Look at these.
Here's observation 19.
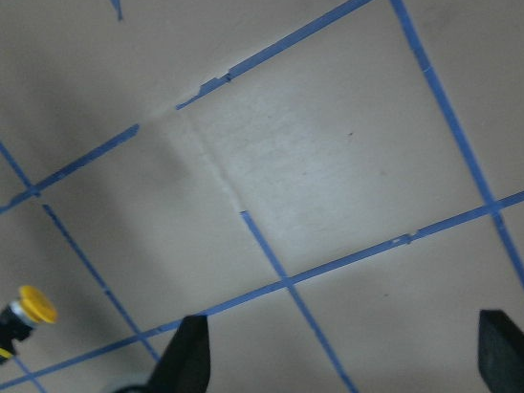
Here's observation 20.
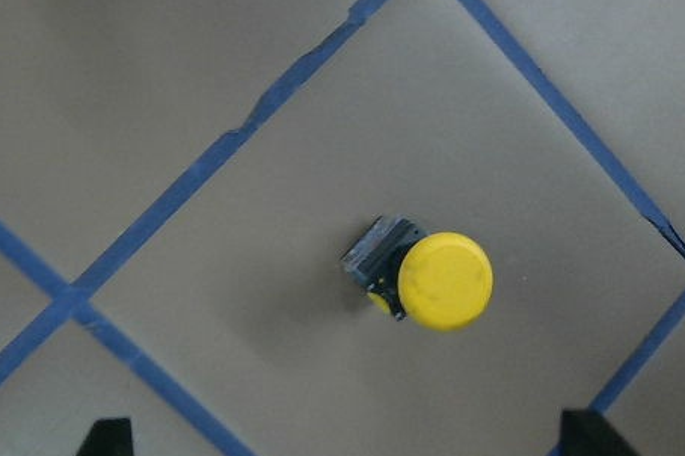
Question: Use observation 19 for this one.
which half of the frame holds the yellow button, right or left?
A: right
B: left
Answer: B

